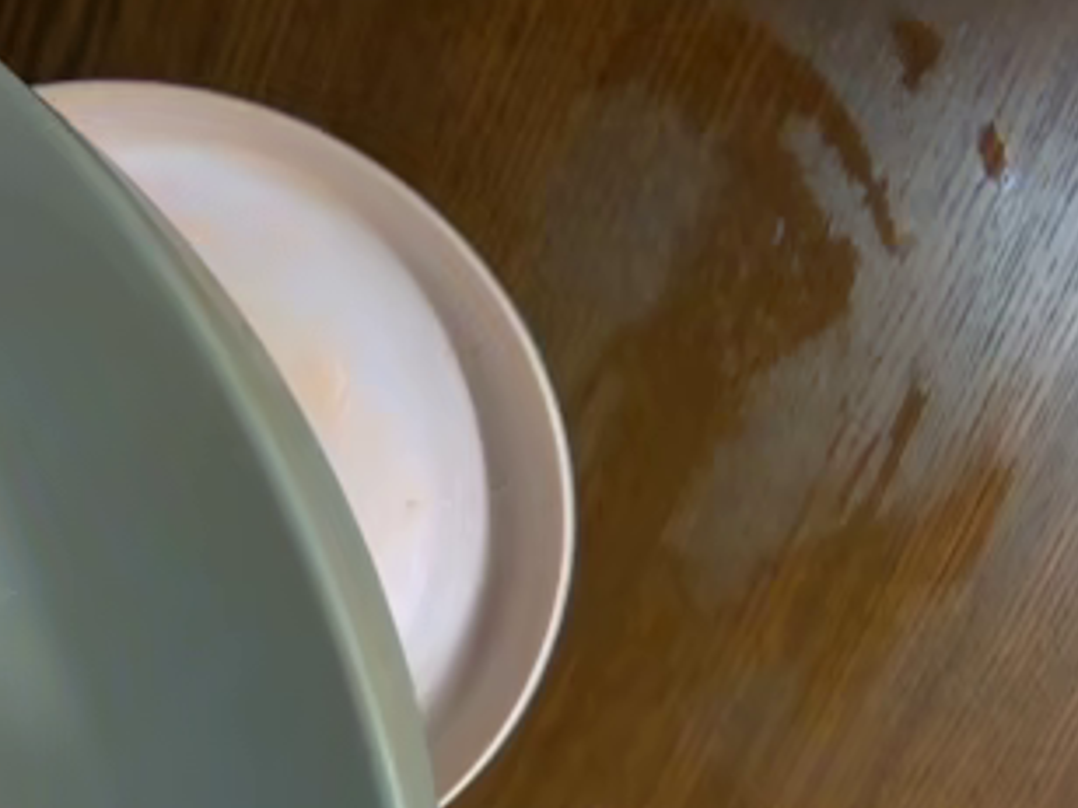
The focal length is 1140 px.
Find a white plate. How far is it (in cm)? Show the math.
Location: (369, 295)
Edges: (217, 96), (541, 665)
Size in pixels = sqrt((541 - 217)^2 + (665 - 96)^2) = 655 px
True size ≈ 14.8 cm
Depth = focal length * true size / size in pixels = 1140 * 14.8 / 655 = 25.8 cm
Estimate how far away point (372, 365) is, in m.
0.262
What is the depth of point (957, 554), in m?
0.282
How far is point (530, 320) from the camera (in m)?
0.261
